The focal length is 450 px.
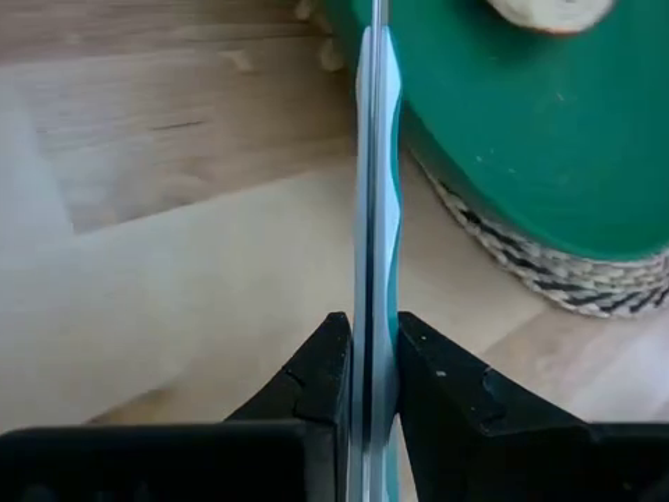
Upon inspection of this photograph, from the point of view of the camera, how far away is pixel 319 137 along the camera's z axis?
0.16 m

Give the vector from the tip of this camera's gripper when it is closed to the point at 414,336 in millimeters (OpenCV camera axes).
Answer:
(7, -3, -19)

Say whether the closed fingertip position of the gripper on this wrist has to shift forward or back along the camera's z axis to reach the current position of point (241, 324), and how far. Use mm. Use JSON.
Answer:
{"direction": "forward", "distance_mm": 29}

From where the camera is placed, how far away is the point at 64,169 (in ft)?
0.39

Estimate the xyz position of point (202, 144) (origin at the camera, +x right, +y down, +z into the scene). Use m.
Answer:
(-0.040, -0.032, 0.137)

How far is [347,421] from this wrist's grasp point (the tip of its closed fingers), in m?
0.03

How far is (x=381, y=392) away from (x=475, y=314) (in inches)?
4.43

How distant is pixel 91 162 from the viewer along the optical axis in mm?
121

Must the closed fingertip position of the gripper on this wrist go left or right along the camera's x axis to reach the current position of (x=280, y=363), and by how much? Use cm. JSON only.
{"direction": "left", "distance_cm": 2.6}

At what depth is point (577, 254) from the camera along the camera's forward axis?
15.5 centimetres

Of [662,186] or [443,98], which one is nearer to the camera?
[443,98]

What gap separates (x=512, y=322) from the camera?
0.20 meters

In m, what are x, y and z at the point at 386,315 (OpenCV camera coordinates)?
(0.010, 0.013, 0.090)

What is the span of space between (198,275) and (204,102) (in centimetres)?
5.3

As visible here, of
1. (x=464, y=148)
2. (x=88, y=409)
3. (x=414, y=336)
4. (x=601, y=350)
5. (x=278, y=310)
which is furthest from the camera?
(x=601, y=350)

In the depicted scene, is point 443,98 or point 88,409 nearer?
point 88,409

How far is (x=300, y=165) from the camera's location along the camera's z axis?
15.3cm

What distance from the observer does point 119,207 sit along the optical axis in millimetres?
124

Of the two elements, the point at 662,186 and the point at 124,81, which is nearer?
the point at 124,81

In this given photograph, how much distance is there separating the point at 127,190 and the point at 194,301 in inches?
1.44

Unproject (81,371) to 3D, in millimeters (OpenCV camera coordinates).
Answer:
(-66, 31, 116)

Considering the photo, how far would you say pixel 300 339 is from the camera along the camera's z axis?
0.15m

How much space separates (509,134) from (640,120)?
3.85 inches

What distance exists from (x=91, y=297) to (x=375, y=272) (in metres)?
0.08

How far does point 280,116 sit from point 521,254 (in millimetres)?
121

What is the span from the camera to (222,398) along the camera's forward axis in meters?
0.13

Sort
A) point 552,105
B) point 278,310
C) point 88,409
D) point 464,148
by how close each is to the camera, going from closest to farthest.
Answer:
point 88,409 → point 278,310 → point 464,148 → point 552,105
